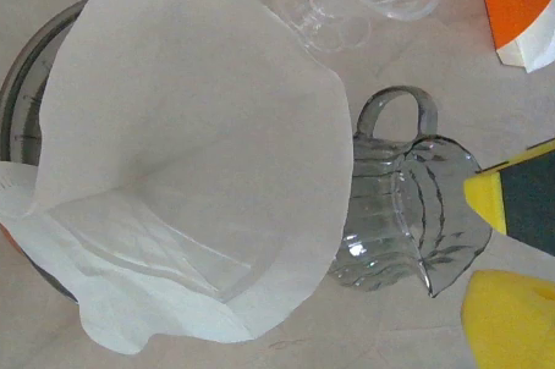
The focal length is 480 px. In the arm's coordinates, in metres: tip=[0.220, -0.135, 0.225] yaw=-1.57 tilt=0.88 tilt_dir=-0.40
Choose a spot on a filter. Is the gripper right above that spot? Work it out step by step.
Filter: pixel (191, 153)
Spot straight below the gripper: (167, 294)
Error right in the picture ~ 0.027 m
Error up in the picture ~ 0.052 m
Picture right, in the arm's axes = (cos(yaw), sin(yaw)) = (cos(-1.57), sin(-1.57)) = (0.001, -1.000)
Picture up, in the arm's axes = (-sin(yaw), cos(yaw)) = (1.000, 0.001)
Move = error right * picture right + error up * picture up = 0.027 * (0.001, -1.000) + 0.052 * (1.000, 0.001) = (0.052, -0.027) m
Goal = tip + move = (0.220, -0.135) + (0.052, -0.027) = (0.272, -0.162) m
Length of the move = sqrt(0.052**2 + (-0.027)**2) = 0.059 m
Lined up (within 0.02 m)? 0.059 >= 0.02, so no
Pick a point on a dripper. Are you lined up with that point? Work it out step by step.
Dripper: pixel (20, 97)
Spot straight below the gripper: (167, 294)
Error right in the picture ~ -0.040 m
Error up in the picture ~ 0.051 m
Picture right, in the arm's axes = (cos(yaw), sin(yaw)) = (cos(-1.57), sin(-1.57)) = (0.001, -1.000)
Picture up, in the arm's axes = (-sin(yaw), cos(yaw)) = (1.000, 0.001)
Move = error right * picture right + error up * picture up = -0.040 * (0.001, -1.000) + 0.051 * (1.000, 0.001) = (0.051, 0.040) m
Goal = tip + move = (0.220, -0.135) + (0.051, 0.040) = (0.271, -0.095) m
Length of the move = sqrt(0.051**2 + 0.040**2) = 0.065 m
Lined up (within 0.02 m)? 0.065 >= 0.02, so no
